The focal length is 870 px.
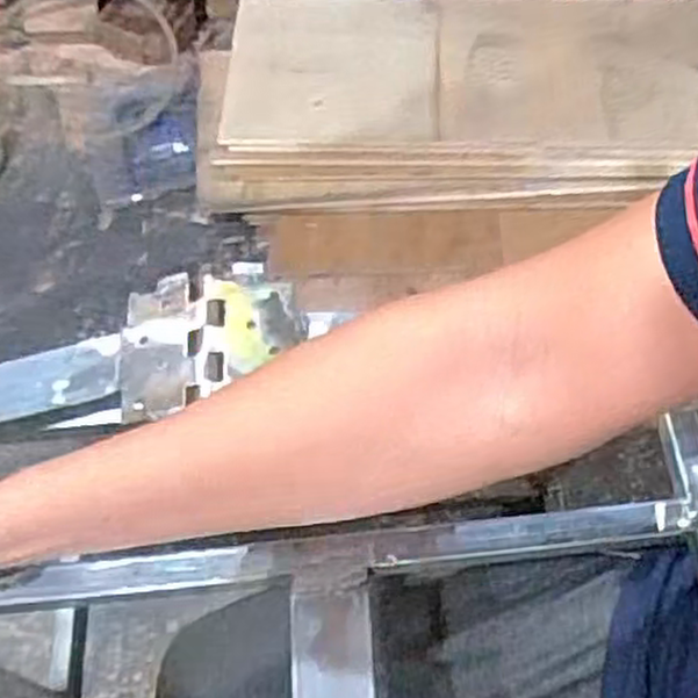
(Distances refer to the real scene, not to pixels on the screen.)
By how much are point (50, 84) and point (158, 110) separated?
0.139 m

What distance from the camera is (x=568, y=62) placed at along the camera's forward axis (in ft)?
3.181

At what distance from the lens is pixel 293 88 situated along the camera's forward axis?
971mm

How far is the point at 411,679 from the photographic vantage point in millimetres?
533

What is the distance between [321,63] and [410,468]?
72.7 cm

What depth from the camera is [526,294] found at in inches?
13.36

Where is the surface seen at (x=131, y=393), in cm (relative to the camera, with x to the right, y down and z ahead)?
(-10.8, 2.2, 46.6)

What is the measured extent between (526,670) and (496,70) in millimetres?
692

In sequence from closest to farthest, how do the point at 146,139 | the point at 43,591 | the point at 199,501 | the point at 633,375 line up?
the point at 633,375
the point at 199,501
the point at 43,591
the point at 146,139

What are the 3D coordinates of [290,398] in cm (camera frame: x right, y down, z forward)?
(-2.2, 2.1, 37.8)

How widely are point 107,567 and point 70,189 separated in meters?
0.698

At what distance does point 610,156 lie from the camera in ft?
3.006

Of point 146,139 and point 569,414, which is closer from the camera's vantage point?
point 569,414

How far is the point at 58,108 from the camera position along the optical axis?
3.593 ft

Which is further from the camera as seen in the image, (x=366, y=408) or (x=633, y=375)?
(x=366, y=408)

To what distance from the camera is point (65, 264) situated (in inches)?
39.17

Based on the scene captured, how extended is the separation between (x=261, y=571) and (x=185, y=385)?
101mm

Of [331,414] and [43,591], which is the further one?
[43,591]

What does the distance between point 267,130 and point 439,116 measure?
0.186 metres

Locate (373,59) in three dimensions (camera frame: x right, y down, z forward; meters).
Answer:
(0.033, -0.330, 0.984)

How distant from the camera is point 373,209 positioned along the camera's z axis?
954 mm

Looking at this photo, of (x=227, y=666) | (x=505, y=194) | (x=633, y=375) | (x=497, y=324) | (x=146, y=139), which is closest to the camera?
(x=633, y=375)

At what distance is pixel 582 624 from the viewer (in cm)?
50.0
